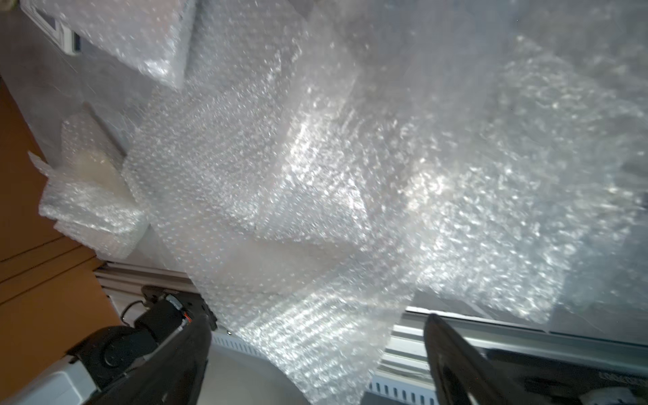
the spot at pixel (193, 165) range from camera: 12.1 in.
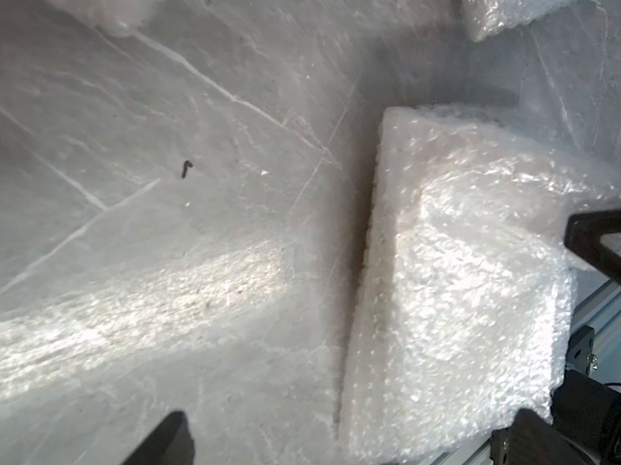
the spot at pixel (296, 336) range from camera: 9.3 in.
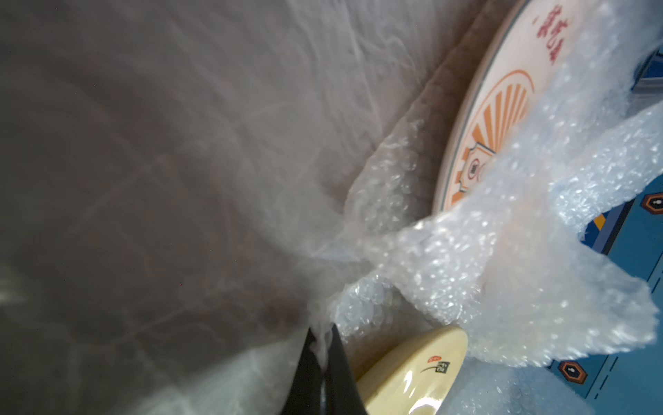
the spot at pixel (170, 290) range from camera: 2.5 in.
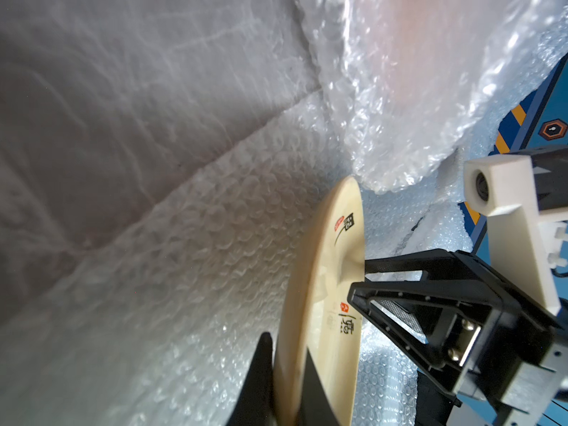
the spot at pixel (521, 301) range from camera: 6.1 in.
